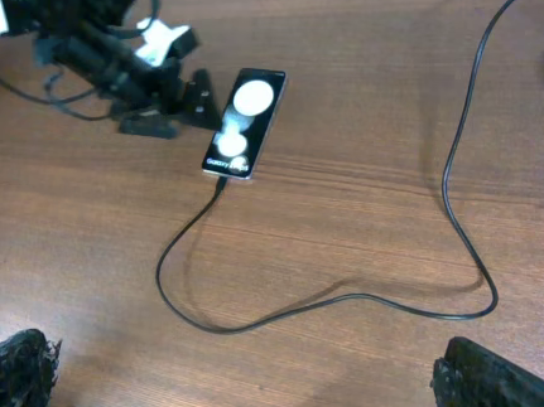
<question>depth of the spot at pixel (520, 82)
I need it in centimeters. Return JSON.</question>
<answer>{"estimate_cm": 49.0}</answer>
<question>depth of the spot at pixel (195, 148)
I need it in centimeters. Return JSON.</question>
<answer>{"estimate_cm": 55.8}</answer>
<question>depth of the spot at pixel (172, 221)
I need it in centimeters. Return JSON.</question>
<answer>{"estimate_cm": 52.1}</answer>
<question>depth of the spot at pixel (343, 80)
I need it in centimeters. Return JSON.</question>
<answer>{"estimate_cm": 54.6}</answer>
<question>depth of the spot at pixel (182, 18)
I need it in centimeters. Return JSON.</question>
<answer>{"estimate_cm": 66.5}</answer>
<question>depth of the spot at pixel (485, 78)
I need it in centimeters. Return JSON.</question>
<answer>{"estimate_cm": 50.2}</answer>
